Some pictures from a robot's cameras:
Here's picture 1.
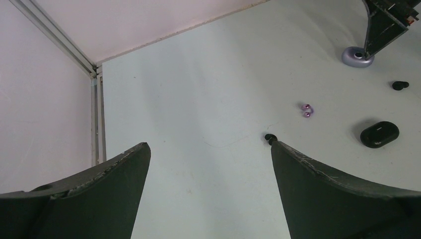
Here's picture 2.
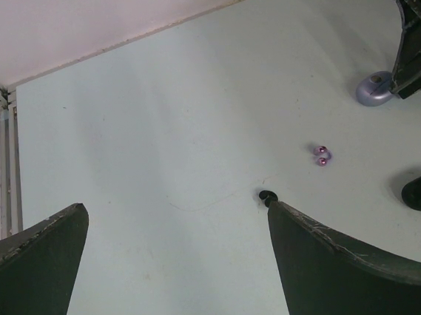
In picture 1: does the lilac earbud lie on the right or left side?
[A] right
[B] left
A
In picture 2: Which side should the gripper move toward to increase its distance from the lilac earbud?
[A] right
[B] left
B
